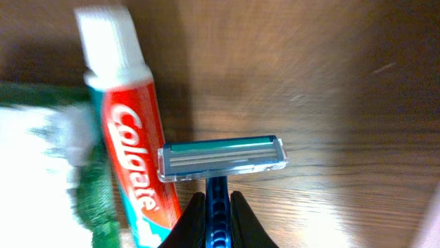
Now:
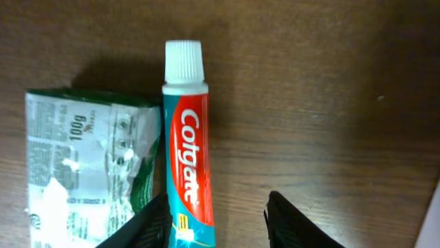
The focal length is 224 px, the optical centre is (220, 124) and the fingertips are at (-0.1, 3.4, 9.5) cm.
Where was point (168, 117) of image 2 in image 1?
[100, 116]
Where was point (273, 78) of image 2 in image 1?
[239, 50]
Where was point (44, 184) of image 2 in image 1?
out of view
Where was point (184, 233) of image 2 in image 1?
[148, 239]
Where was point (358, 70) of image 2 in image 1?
[352, 33]
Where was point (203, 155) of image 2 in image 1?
[153, 158]
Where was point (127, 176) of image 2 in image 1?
[66, 188]
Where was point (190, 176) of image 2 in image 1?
[141, 182]
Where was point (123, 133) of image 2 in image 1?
[44, 140]
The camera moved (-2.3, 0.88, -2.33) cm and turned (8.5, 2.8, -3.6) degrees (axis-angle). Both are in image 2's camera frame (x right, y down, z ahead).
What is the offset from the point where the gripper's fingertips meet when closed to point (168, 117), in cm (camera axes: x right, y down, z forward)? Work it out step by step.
Match in image 1: (100, 116)
Lens distortion: small
With the camera's turn undone = (100, 116) rotated by (-8.5, -2.8, 3.6) degrees = (85, 141)
Parallax in x = 85 - 168 = -83 px
Pixels from centre = 85 - 220 = -135 px
Depth = (focal length * move right - pixels from centre * move ahead) / parallax = (224 * (-2.3) - (-135) * (-2.33)) / (-83) = (-515.2 - 314.55) / (-83) = -829.75 / (-83) = 10.0 cm
Right of the camera = (x - centre x) * depth / focal length = (168 - 220) * 10.0 / 224 = -2.3 cm
Down from the camera = (y - centre y) * depth / focal length = (117 - 124) * 10.0 / 224 = -0.3 cm
From the fingertips = (right, down, depth) - fingertips = (-2.3, -0.3, 10.0) - (-0.1, 3.4, 9.5) = (-2.2, -3.7, 0.5) cm
If I closed now, would that point be between the fingertips? no
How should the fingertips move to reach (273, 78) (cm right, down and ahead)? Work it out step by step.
Match in image 1: (239, 50)
Lens distortion: small
With the camera's turn undone = (239, 50) rotated by (-8.5, -2.8, 3.6) degrees = (231, 86)
Parallax in x = 231 - 273 = -42 px
Pixels from centre = 231 - 220 = 11 px
Depth = (focal length * move right - pixels from centre * move ahead) / parallax = (224 * (-2.3) - 11 * (-2.33)) / (-42) = (-515.2 - (-25.63)) / (-42) = -489.57 / (-42) = 11.7 cm
Right of the camera = (x - centre x) * depth / focal length = (273 - 220) * 11.7 / 224 = 2.8 cm
Down from the camera = (y - centre y) * depth / focal length = (78 - 124) * 11.7 / 224 = -2.4 cm
From the fingertips = (right, down, depth) - fingertips = (2.8, -2.4, 11.7) - (-0.1, 3.4, 9.5) = (2.9, -5.8, 2.2) cm
If I closed now, would that point be between the fingertips? no
